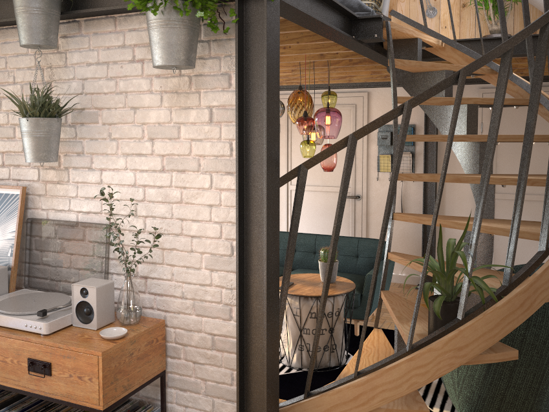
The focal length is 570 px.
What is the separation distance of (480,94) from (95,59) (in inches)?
193

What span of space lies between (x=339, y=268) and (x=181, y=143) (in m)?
3.50

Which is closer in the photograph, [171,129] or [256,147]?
[256,147]

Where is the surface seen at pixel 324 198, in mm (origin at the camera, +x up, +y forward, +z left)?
(92, 7269, -637)

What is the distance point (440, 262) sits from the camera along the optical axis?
259 centimetres

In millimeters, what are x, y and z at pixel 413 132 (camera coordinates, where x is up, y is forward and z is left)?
(869, 6734, -1635)

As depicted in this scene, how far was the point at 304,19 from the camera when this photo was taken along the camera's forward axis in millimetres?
2713

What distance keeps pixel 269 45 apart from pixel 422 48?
240 cm

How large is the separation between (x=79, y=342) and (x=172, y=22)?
132 cm

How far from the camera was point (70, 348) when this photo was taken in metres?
2.29

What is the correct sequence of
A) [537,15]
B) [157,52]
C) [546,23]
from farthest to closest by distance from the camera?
1. [537,15]
2. [546,23]
3. [157,52]

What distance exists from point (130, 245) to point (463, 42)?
9.72 ft

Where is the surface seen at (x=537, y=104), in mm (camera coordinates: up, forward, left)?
(435, 2453, -1126)

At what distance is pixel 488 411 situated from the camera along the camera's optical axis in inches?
140

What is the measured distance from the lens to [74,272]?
2.80 meters

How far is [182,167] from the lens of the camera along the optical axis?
2524 mm

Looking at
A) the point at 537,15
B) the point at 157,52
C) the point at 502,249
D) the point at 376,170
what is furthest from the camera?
the point at 376,170

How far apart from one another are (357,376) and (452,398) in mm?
1539

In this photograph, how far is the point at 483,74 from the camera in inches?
155

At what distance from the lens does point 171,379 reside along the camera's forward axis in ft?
8.78

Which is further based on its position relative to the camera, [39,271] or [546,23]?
[39,271]

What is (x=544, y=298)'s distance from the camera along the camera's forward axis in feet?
8.18

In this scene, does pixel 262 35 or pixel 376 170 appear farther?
pixel 376 170
